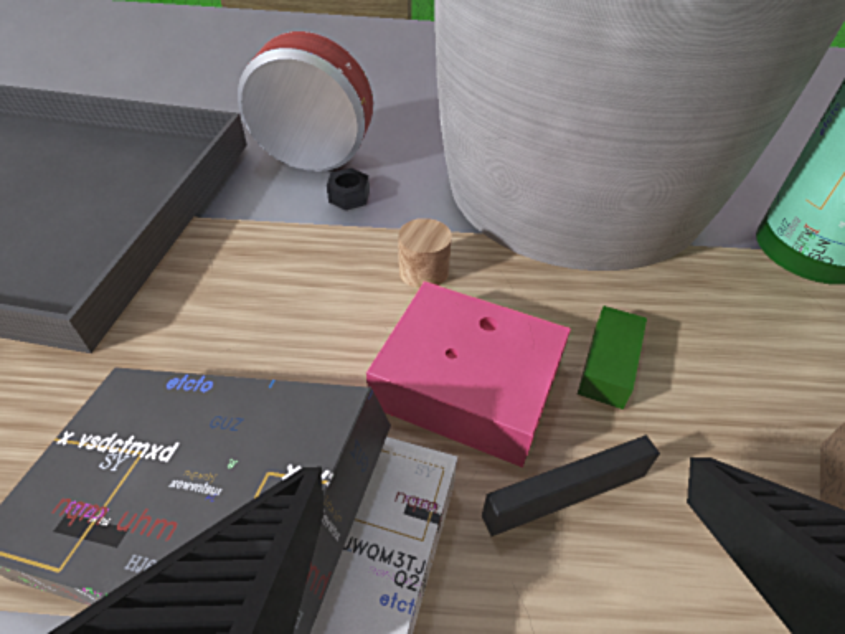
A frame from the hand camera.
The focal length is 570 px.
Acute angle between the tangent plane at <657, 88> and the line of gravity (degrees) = 2
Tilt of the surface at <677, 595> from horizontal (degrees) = 0
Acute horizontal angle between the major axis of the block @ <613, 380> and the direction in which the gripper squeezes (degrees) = 66
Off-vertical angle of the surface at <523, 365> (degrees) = 90
